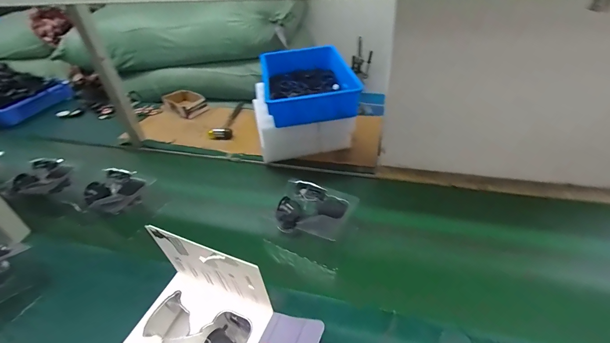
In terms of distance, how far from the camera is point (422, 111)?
0.769 metres

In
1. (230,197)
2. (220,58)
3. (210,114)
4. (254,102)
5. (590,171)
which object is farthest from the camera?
(220,58)

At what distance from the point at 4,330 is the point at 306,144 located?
0.787 metres

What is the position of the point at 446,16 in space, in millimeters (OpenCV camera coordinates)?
(298, -326, 649)

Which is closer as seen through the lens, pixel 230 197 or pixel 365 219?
pixel 365 219

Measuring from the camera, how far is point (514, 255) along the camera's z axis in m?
0.716

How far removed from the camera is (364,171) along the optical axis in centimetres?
92.0

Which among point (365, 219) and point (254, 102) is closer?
point (365, 219)

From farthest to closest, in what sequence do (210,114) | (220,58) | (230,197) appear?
1. (220,58)
2. (210,114)
3. (230,197)

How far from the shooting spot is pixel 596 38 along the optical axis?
597 millimetres

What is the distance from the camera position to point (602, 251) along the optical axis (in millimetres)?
653

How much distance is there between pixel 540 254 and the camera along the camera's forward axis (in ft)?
2.279

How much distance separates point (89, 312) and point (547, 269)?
100.7cm

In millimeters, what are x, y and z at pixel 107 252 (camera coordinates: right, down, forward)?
(-477, 196, 745)

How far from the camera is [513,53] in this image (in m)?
0.667

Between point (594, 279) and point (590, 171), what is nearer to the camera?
point (594, 279)

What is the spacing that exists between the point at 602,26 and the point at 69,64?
8.955ft

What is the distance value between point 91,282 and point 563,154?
3.653 feet

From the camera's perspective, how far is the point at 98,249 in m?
0.757

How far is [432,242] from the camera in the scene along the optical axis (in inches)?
30.57

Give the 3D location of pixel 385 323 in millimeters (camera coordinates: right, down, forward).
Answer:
(147, 279, 563)

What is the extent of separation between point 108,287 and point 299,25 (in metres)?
2.053

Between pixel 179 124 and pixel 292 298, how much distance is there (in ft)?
3.169
